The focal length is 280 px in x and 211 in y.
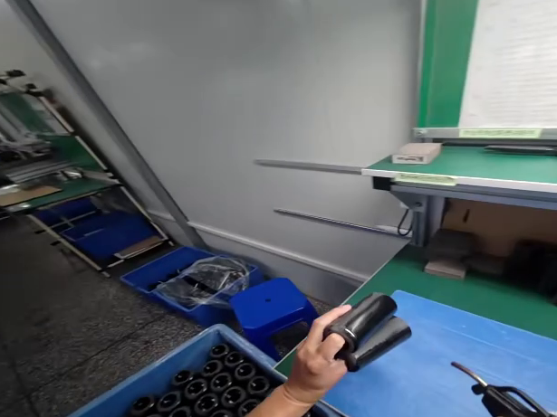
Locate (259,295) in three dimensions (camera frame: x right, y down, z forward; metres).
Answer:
(-0.092, 0.530, 1.266)

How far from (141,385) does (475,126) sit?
998 mm

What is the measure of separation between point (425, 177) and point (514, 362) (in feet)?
1.563

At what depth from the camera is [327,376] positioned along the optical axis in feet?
0.964

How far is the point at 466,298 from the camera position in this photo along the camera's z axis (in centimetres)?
55.2

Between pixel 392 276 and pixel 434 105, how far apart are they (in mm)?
525

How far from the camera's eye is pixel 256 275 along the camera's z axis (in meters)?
1.822

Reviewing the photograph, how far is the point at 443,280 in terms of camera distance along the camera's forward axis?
2.061 ft

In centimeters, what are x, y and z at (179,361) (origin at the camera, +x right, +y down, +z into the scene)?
(-23.6, 47.5, 63.9)

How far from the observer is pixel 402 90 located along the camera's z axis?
689mm

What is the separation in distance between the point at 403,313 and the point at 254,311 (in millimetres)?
743

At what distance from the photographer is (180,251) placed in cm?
251.6

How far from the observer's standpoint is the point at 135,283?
2169mm

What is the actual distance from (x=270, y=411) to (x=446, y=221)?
0.730 metres

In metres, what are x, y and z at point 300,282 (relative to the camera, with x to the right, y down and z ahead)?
(0.117, 0.550, 1.534)

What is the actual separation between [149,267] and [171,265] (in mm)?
197

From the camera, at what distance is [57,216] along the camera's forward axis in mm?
3200

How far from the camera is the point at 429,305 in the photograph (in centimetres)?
56.1
